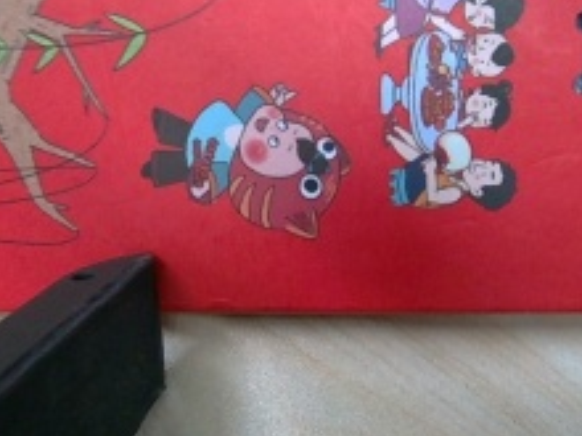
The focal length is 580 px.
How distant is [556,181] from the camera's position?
73 mm

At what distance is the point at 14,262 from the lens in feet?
0.298

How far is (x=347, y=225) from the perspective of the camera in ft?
0.262

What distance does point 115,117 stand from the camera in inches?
3.32

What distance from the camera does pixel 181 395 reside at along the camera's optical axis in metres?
0.096

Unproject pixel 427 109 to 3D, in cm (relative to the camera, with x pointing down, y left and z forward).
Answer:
(-1.4, -1.8, 7.5)

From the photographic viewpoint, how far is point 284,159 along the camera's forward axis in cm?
8.0

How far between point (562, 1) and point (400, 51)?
2.2 centimetres

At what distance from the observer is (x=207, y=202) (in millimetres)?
83

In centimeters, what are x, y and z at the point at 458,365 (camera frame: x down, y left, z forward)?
(2.4, -2.7, 9.1)

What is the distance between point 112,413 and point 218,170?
34 millimetres

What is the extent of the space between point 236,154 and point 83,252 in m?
0.027

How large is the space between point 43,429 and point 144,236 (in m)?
0.030

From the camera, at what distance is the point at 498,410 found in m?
0.086

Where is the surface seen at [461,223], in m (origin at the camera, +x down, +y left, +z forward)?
(0.001, -0.023, 0.077)

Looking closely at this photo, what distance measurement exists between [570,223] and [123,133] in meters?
0.063

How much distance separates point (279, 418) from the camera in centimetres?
9.1

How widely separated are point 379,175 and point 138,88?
0.035m
